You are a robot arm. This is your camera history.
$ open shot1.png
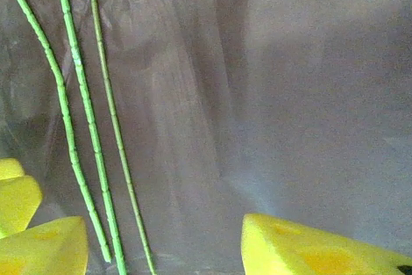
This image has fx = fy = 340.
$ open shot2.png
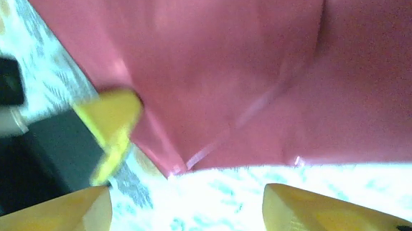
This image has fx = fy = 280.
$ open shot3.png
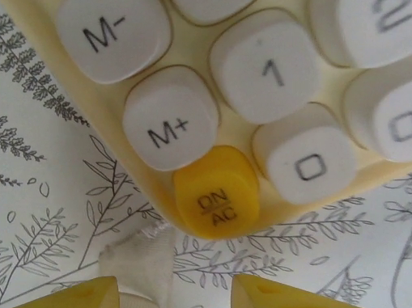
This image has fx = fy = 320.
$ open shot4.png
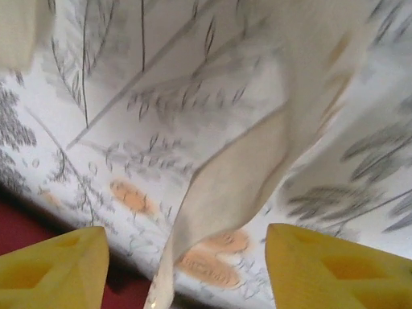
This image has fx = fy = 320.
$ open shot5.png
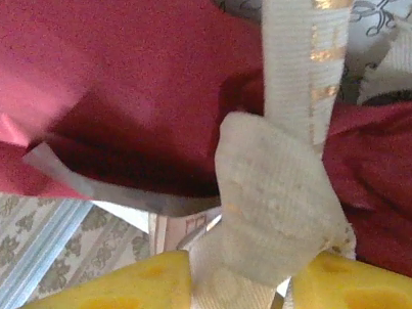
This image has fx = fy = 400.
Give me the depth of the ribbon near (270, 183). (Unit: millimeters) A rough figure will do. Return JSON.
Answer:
{"result_mm": 78}
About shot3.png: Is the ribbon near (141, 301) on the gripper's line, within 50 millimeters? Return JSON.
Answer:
{"result": true}
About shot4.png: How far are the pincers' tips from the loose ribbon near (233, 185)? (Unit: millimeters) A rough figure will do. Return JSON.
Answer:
{"result_mm": 21}
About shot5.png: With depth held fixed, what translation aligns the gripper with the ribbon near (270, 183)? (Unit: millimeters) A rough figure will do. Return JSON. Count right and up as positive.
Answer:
{"right_mm": 5, "up_mm": 27}
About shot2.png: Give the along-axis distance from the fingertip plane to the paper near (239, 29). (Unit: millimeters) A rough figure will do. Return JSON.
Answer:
{"result_mm": 80}
